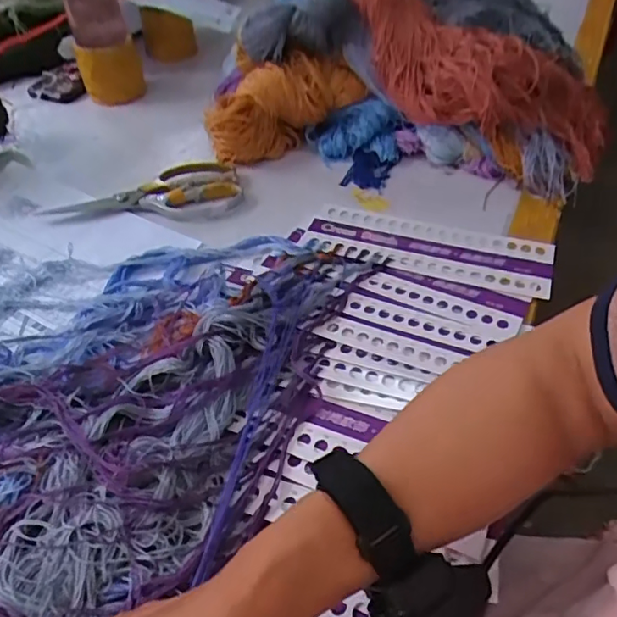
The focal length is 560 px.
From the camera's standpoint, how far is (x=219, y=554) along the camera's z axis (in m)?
0.352

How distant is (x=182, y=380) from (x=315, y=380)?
10.5cm

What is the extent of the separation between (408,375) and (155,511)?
21.3 cm

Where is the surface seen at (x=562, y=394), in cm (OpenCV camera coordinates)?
(13.4, 4.5, 29.5)

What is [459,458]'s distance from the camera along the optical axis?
1.019 ft

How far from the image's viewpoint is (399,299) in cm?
51.6

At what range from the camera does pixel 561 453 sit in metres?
0.304

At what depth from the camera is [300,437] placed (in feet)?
1.351

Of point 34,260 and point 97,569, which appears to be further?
point 34,260

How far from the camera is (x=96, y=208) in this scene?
0.633m

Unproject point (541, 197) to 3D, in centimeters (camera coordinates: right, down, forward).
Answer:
(26.1, -12.5, 62.9)

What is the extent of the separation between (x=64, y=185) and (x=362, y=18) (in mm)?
420

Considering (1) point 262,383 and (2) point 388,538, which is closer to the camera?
(2) point 388,538

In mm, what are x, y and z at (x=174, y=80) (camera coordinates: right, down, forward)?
(-240, -409, 1005)

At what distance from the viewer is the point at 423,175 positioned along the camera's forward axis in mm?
698

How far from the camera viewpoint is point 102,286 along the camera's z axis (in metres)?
0.541

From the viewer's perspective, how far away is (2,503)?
14.46 inches

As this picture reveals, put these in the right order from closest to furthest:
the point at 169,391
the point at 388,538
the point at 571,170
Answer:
the point at 388,538
the point at 169,391
the point at 571,170

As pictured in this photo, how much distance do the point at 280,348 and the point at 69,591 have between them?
22.1 cm

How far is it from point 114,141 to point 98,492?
1.858 ft

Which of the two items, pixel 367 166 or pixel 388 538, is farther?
pixel 367 166

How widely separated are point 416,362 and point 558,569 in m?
0.184

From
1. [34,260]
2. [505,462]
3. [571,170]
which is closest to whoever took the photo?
[505,462]
